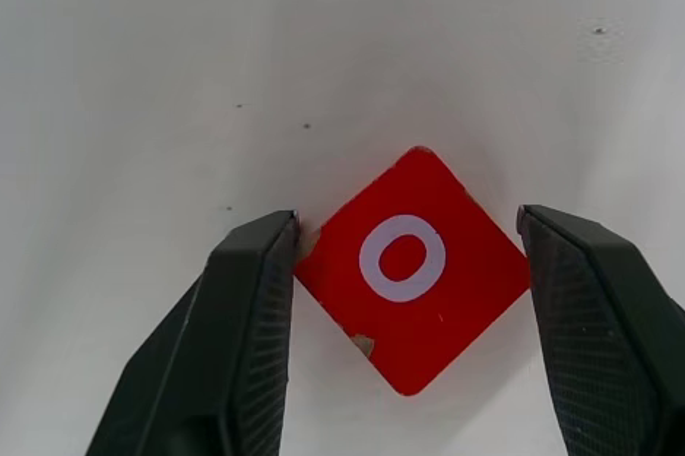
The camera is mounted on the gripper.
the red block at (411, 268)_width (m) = 0.033
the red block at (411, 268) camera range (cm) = 10.3
